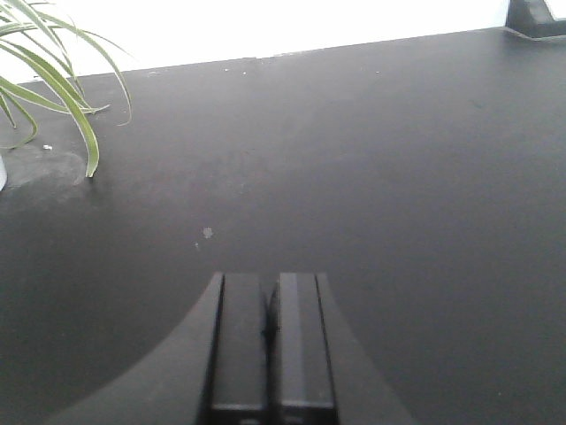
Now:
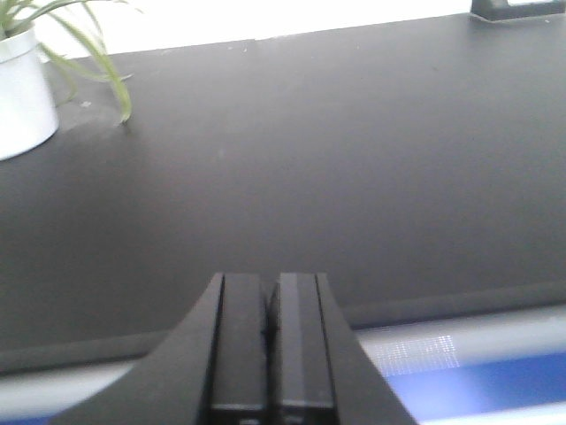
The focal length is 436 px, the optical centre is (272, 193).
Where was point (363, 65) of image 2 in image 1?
[387, 97]
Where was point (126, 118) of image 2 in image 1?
[92, 171]
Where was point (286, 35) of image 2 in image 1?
[292, 54]
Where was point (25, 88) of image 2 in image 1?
out of view
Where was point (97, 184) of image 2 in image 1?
[39, 284]
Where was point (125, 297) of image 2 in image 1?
out of view
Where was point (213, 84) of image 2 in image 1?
[205, 120]
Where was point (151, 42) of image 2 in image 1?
[135, 62]
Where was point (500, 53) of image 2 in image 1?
[557, 83]
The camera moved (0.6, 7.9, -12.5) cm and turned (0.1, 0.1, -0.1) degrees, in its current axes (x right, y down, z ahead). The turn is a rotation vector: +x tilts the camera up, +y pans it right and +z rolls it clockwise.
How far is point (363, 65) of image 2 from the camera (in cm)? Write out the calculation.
Same point in image 1: (387, 97)
Lens distortion: small
With the camera's turn undone = (387, 97) rotated by (-0.1, -0.1, 0.1) degrees = (386, 98)
Parallax in y = 98 - 65 = 33 px
Pixels from centre = 98 - 193 = -95 px
Depth = (focal length · move down - pixels from centre · move ahead) / parallax = (436 · 7.9 - (-95) · (-12.5)) / 33 = (3444.4 - 1187.5) / 33 = 2256.9 / 33 = 68.4 cm
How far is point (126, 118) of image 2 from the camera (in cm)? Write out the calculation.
Same point in image 1: (92, 171)
Lens distortion: small
With the camera's turn undone = (92, 171) rotated by (-0.1, -0.1, 0.1) degrees = (91, 171)
Parallax in y = 171 - 118 = 53 px
Pixels from centre = 171 - 193 = -22 px
Depth = (focal length · move down - pixels from centre · move ahead) / parallax = (436 · 7.9 - (-22) · (-12.5)) / 53 = (3444.4 - 275) / 53 = 3169.4 / 53 = 59.8 cm
